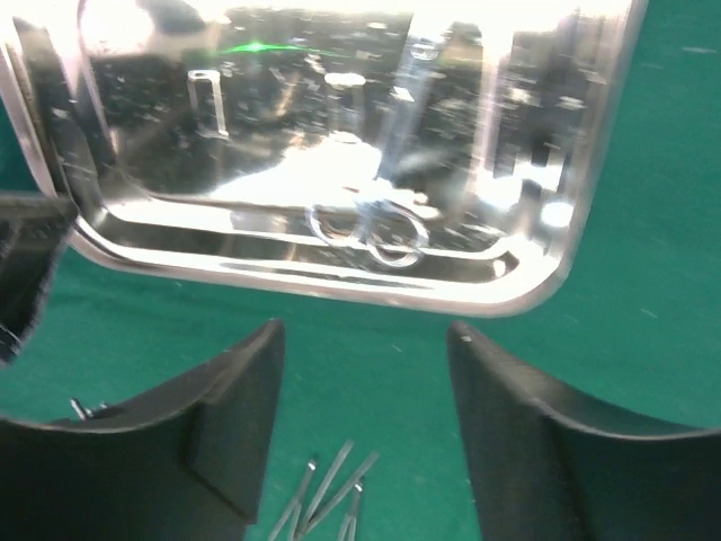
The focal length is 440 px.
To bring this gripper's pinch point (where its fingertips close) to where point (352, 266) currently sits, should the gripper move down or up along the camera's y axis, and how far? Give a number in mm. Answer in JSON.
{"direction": "up", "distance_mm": 23}

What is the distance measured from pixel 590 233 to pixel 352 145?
103 mm

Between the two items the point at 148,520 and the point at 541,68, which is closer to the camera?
the point at 148,520

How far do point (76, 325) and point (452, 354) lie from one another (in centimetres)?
24.3

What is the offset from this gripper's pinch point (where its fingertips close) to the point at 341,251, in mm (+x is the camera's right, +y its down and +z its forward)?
(-11, -30, 56)

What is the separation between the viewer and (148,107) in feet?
0.622

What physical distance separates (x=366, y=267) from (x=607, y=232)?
0.337 ft

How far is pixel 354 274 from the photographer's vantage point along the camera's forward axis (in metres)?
0.210

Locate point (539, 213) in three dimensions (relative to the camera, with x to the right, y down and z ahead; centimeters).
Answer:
(6.8, -2.6, 17.8)

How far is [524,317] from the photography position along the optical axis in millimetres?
204

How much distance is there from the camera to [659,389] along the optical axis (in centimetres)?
20.8

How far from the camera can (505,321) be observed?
0.208 meters

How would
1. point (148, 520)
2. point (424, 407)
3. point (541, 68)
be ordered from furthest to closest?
point (424, 407) > point (541, 68) > point (148, 520)

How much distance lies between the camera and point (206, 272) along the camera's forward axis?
0.745 feet

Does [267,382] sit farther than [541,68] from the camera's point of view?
No

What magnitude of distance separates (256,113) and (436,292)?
0.361 feet

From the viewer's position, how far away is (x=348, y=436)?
27.0 centimetres

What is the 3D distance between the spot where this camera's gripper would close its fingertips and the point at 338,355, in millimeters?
94

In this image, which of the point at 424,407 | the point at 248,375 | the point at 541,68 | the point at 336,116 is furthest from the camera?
the point at 424,407

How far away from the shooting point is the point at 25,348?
0.292 meters

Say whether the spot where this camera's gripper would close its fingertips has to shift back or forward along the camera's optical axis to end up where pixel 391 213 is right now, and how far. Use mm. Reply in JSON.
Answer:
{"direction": "forward", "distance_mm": 42}

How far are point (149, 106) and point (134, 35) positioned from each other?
1.06 inches

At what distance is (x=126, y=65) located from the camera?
182mm

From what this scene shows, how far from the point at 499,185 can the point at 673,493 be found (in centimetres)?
14.6

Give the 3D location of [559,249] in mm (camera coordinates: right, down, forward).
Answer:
(79, -12, 184)

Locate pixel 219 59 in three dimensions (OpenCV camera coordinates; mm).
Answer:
(-59, -86, 174)

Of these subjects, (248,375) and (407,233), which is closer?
(248,375)
